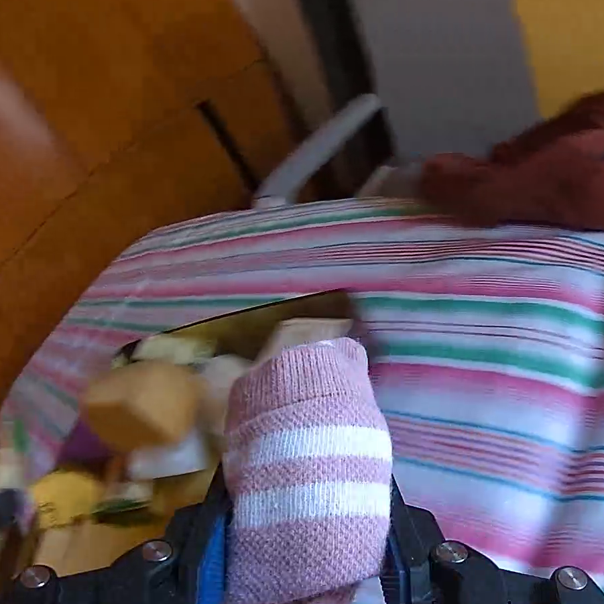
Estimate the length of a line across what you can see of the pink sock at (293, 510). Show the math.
Actual size ≈ 3.7 cm
Opposite edges: (233, 511), (389, 509)
Size in the image = √((389 - 233)² + (511 - 509)²) = 156 px
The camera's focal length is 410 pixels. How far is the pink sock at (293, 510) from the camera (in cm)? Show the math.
Depth = focal length · actual size / size in the image = 410 · 3.7 / 156 = 9.7 cm
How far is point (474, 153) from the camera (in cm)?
78.0
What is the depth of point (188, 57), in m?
0.939
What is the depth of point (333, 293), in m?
0.293
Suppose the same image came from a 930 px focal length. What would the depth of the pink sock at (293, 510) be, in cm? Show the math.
Depth = focal length · actual size / size in the image = 930 · 3.7 / 156 = 22.1 cm
